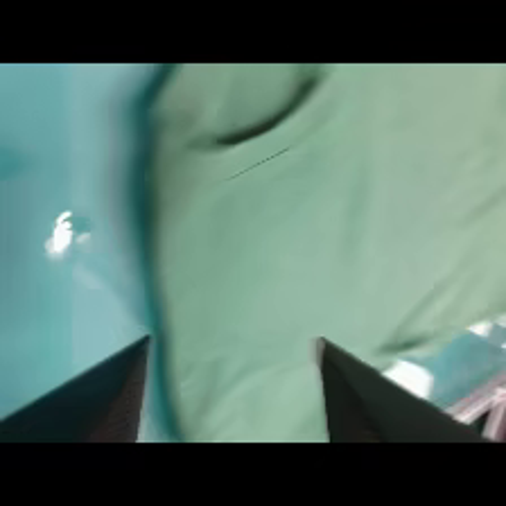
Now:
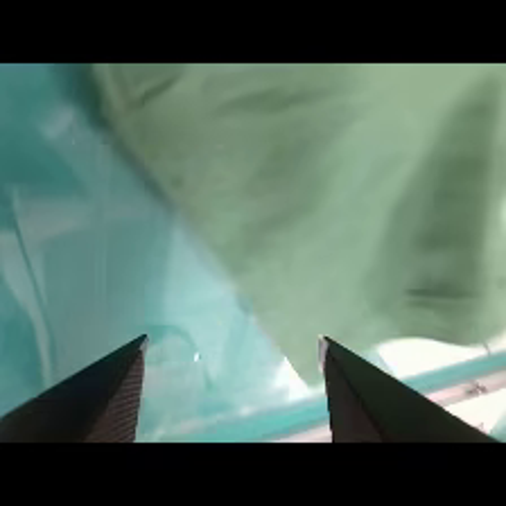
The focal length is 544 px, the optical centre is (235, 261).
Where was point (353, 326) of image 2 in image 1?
[312, 429]
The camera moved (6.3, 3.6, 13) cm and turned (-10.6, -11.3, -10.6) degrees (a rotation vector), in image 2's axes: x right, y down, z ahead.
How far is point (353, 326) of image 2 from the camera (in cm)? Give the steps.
In image 1: (312, 429)
Lens distortion: small
Corrected for the turn = (312, 429) rotated by (10.6, 11.3, 10.6) degrees = (396, 350)
Parallax in x = 396 - 353 = 43 px
Pixels from centre = 396 - 235 = 161 px
Depth = (focal length * move right - pixels from centre * move ahead) / parallax = (544 * 6.3 - 161 * 13) / 43 = (3427.2 - 2093) / 43 = 1334.2 / 43 = 31.0 cm
